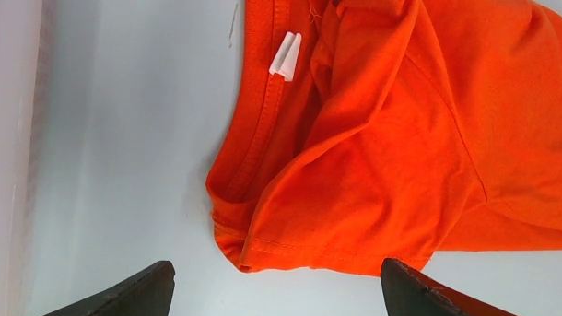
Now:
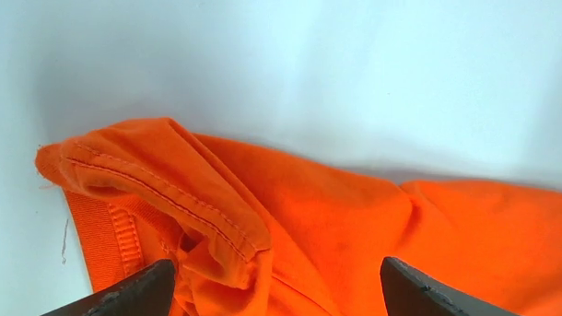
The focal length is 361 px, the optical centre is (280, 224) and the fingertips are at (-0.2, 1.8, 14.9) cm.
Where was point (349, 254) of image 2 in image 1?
[472, 43]
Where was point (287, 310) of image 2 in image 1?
[408, 88]
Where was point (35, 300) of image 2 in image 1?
[198, 94]
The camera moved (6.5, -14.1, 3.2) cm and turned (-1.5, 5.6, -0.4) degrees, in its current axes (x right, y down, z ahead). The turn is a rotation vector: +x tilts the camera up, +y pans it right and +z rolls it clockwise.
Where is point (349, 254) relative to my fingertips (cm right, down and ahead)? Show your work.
Match in image 1: (472, 43)
Lens distortion: small
Without the rotation = (472, 43) rotated by (1.5, -5.6, 0.4) degrees = (432, 41)
Disparity in y = 41 - 254 = -213 px
Pixels from centre = 41 - 224 = -183 px
Depth = (focal length * move down - pixels from centre * move ahead) / disparity = (361 * (-14.1) - (-183) * 3.2) / (-213) = (-5090.1 - (-585.6)) / (-213) = -4504.5 / (-213) = 21.1 cm
Right of the camera = (x - centre x) * depth / focal length = (349 - 280) * 21.1 / 361 = 4.0 cm
Down from the camera = (y - centre y) * depth / focal length = (254 - 224) * 21.1 / 361 = 1.8 cm
From the fingertips = (right, down, depth) - fingertips = (4.0, 1.8, 21.1) - (-0.2, 1.8, 14.9) = (4.2, 0.0, 6.2) cm
Would the fingertips close on that exact spot? no
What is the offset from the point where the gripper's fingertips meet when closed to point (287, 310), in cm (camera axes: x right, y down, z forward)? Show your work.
Match in image 1: (408, 88)
Lens distortion: small
Without the rotation = (408, 88) rotated by (1.5, -5.6, 0.4) degrees = (372, 82)
Disparity in y = 82 - 310 = -228 px
Pixels from centre = 82 - 224 = -142 px
Depth = (focal length * move down - pixels from centre * move ahead) / disparity = (361 * (-14.1) - (-142) * 3.2) / (-228) = (-5090.1 - (-454.4)) / (-228) = -4635.7 / (-228) = 20.3 cm
Right of the camera = (x - centre x) * depth / focal length = (287 - 280) * 20.3 / 361 = 0.4 cm
Down from the camera = (y - centre y) * depth / focal length = (310 - 224) * 20.3 / 361 = 4.8 cm
From the fingertips = (right, down, depth) - fingertips = (0.4, 4.8, 20.3) - (-0.2, 1.8, 14.9) = (0.6, 3.0, 5.4) cm
Would the fingertips close on that exact spot? no
